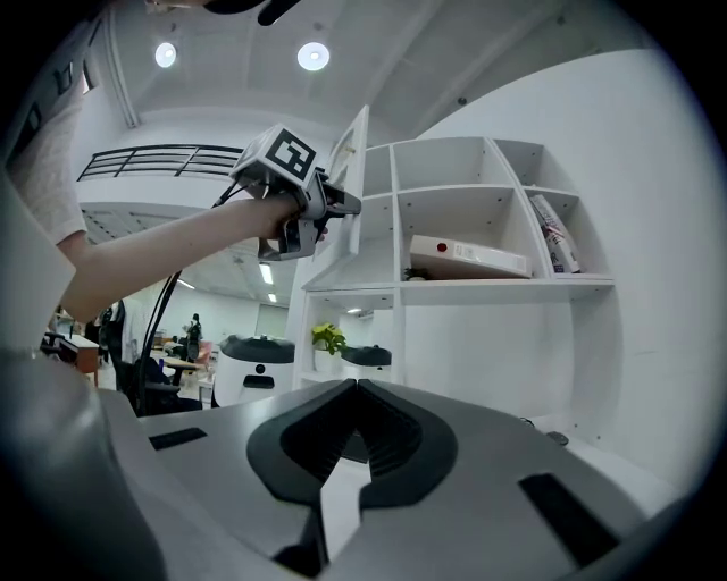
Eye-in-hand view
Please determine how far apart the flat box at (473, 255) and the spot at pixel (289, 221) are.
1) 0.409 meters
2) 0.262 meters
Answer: 1
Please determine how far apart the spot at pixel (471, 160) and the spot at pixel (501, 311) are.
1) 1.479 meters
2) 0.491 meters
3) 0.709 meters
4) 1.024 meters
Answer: 3
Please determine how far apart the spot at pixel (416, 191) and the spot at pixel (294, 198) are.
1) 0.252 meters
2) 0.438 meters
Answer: 2
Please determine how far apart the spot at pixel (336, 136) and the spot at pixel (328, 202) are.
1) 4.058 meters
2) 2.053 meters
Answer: 1
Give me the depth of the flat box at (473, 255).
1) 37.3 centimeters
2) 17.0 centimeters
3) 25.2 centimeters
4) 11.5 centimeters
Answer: 1
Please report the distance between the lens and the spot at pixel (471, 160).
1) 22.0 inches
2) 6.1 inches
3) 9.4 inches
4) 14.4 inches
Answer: 1
